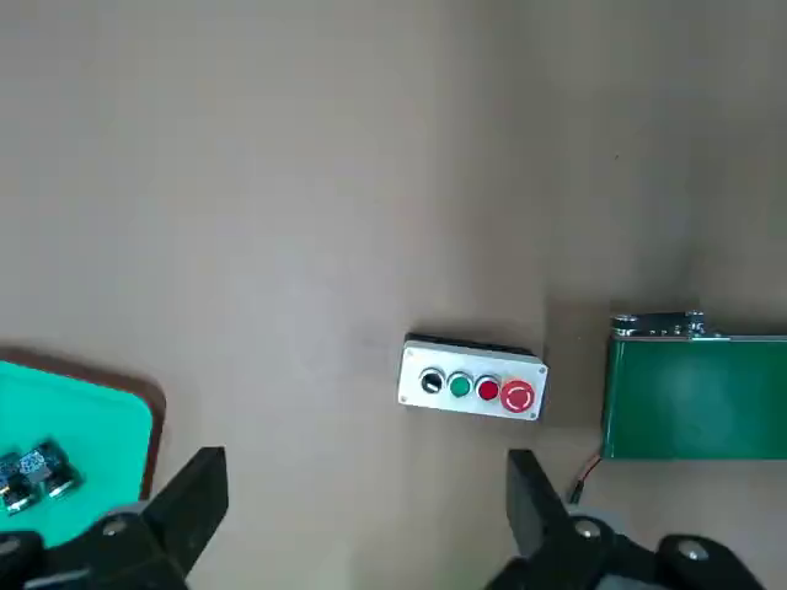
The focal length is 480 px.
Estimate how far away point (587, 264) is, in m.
0.604
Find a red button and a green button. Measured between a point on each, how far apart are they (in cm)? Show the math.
Red button: pixel (518, 396), depth ≈ 54.8 cm
Green button: pixel (460, 386), depth ≈ 55.4 cm
Offset across the image ≈ 6.7 cm
Depth offset = 55.4 - 54.8 = 0.6 cm
Total distance = sqrt(offset across the image^2 + depth offset^2) = sqrt(6.7^2 + 0.6^2) = 6.7 cm
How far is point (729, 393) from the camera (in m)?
0.567
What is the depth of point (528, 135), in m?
0.575
